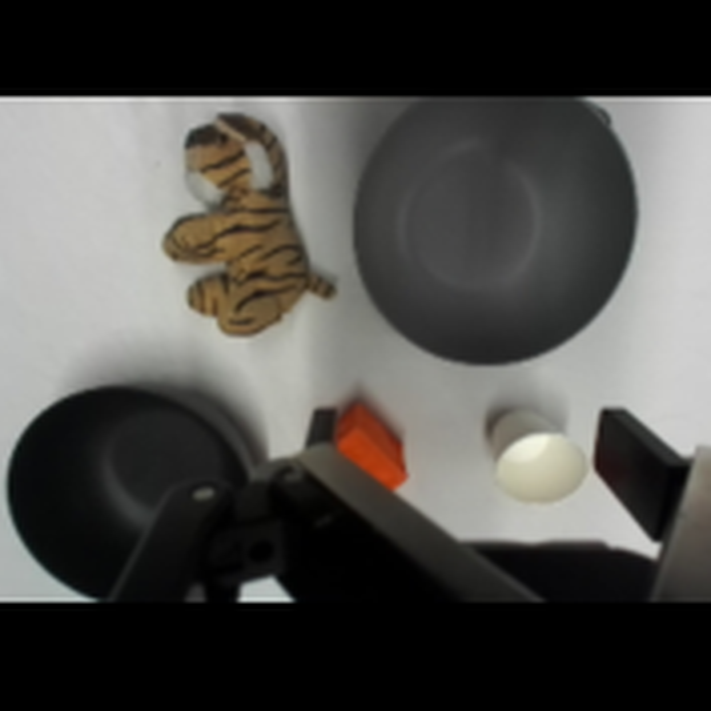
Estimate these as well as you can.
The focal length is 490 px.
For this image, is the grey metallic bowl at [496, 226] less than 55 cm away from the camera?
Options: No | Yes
Yes
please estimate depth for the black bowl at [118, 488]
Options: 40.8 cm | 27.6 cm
40.8 cm
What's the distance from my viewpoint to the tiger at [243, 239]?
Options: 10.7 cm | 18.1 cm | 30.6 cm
30.6 cm
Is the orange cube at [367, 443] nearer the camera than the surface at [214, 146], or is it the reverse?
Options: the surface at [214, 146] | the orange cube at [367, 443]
the surface at [214, 146]
